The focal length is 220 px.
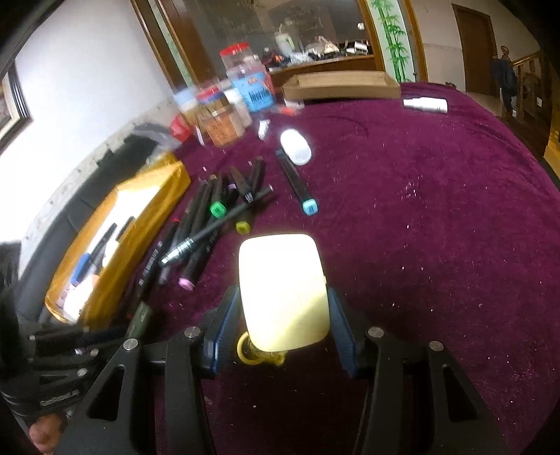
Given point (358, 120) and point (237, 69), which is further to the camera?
point (237, 69)

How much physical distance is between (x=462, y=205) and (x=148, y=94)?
2.05 meters

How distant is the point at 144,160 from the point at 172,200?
1.22 meters

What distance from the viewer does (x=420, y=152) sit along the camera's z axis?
0.743 ft

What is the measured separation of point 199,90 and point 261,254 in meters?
0.45

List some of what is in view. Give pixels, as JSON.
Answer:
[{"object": "yellow ring", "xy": [244, 350]}]

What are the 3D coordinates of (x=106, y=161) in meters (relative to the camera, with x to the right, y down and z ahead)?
(-1.160, -0.497, 1.015)

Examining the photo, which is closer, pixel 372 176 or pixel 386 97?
pixel 372 176

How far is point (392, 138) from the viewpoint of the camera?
10.53 inches

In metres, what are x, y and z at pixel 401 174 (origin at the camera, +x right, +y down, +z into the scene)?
(0.135, -0.070, 0.208)

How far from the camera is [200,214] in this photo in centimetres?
24.9

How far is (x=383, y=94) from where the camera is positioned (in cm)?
39.5

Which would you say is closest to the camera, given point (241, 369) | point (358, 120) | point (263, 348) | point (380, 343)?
point (380, 343)

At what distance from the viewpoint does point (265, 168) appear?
303 mm

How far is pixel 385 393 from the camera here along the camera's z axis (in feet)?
0.15

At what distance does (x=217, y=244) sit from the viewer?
222 mm

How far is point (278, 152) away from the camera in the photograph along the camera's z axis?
300mm

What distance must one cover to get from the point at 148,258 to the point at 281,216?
18.1cm
